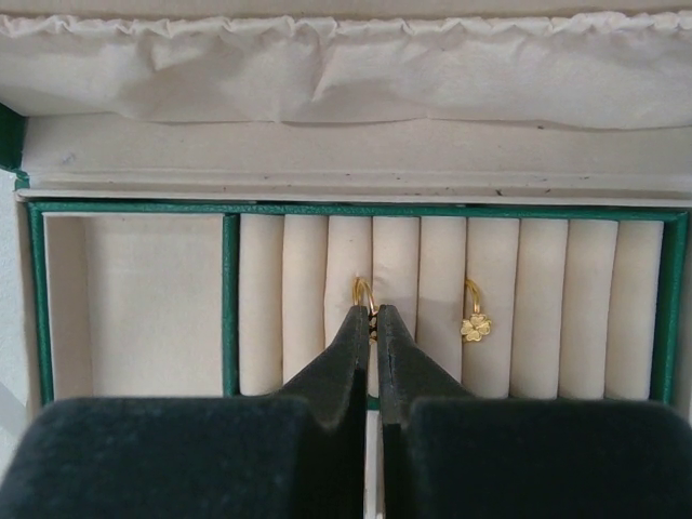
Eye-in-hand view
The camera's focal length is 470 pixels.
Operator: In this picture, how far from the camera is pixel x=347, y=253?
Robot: 156 mm
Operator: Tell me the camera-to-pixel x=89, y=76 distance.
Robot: 119 mm
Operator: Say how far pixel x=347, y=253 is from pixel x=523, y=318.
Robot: 63 mm
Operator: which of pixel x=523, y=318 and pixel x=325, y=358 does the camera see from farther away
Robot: Pixel x=523, y=318
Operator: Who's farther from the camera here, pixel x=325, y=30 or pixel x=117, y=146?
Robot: Pixel x=117, y=146
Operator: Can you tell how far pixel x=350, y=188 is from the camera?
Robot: 150 mm
